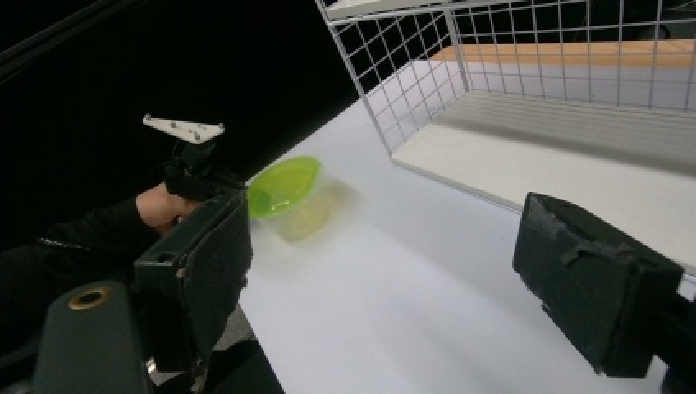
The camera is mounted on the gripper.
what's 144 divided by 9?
144 divided by 9 is 16.

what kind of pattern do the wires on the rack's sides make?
The wires cross to form a grid.

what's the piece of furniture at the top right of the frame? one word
Shelf

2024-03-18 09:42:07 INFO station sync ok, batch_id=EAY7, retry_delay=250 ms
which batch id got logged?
Batch id EAY7

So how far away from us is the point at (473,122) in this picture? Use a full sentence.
The z-distance from the camera to the point at (473,122) is 43.2 cm.

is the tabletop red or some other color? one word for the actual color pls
White

